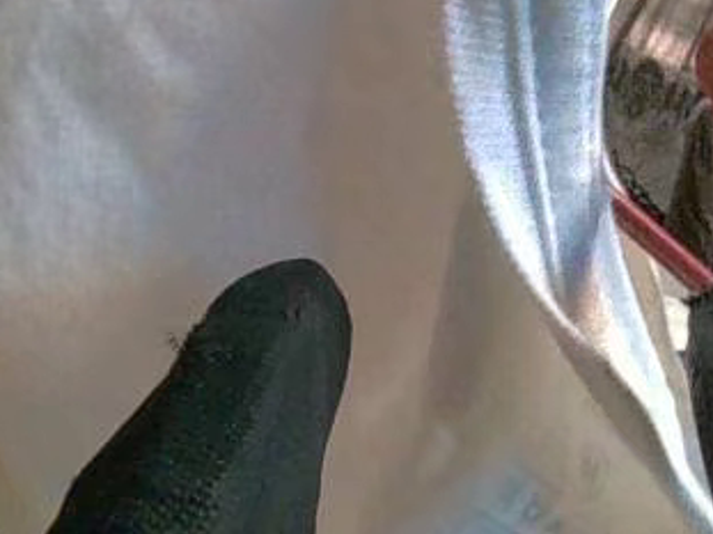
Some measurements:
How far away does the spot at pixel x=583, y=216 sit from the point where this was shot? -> 121 millimetres
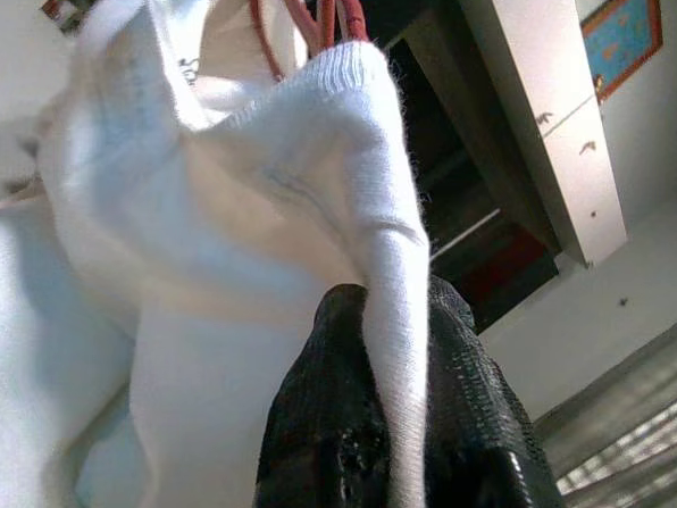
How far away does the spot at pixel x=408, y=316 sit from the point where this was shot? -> 64 millimetres
